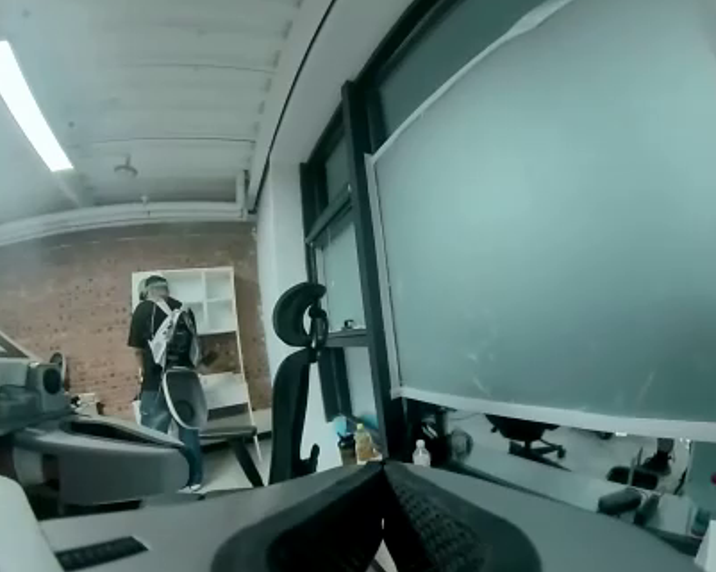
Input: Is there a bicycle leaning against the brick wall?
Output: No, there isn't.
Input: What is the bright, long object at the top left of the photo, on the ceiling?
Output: A ceiling light
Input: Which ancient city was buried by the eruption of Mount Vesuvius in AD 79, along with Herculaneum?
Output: Pompeii was buried along with Herculaneum when Mount Vesuvius erupted in AD 79.
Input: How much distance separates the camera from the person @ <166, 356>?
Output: 1.6 metres
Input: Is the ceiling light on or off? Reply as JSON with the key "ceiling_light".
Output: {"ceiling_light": "on"}
